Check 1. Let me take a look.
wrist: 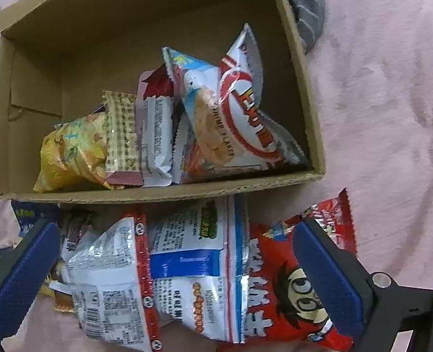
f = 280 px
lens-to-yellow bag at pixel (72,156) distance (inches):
9.0
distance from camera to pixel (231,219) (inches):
7.3
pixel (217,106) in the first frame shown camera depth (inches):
6.6
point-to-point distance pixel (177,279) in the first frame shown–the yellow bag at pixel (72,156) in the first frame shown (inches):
5.7
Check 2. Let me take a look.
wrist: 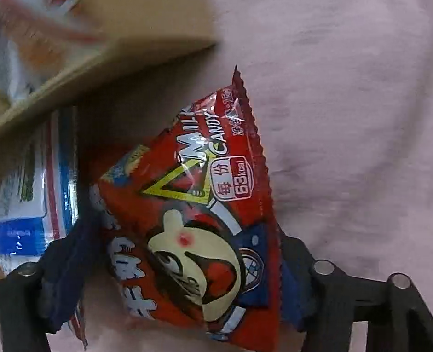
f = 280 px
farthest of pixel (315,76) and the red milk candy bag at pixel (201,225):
pixel (315,76)
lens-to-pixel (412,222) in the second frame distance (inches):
3.5
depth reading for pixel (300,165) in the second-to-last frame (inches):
7.5
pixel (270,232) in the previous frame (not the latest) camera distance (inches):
6.8
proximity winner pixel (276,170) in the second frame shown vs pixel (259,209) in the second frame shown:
pixel (259,209) in the second frame shown
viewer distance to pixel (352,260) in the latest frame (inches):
3.9
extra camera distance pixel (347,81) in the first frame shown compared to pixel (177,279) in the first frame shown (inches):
2.2
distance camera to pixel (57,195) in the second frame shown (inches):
4.0
